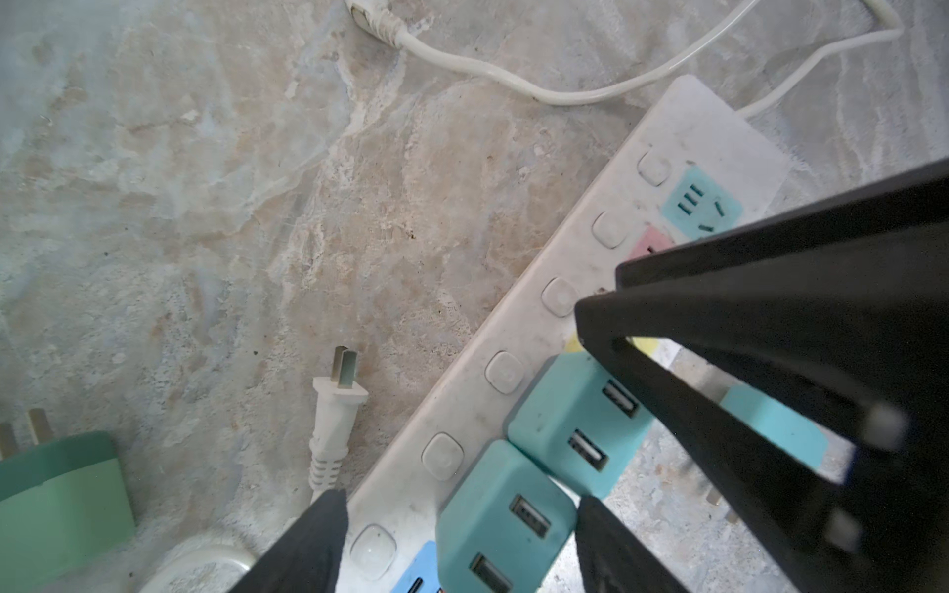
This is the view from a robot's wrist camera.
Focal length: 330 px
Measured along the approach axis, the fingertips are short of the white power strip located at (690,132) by 5.2 inches.
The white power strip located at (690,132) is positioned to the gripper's right.
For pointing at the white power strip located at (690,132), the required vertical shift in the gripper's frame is up.
